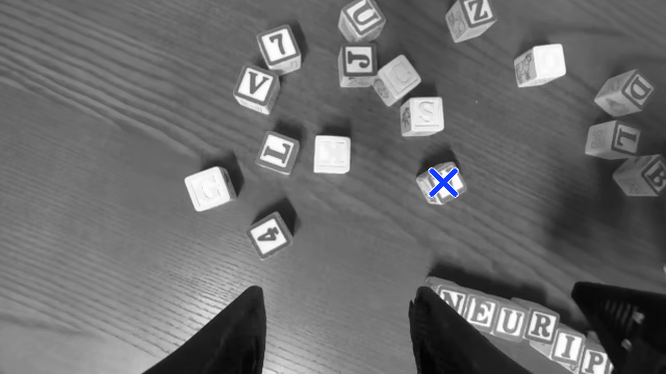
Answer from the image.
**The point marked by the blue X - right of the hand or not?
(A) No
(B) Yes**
B

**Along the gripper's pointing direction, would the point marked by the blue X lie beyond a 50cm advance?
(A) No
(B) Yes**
A

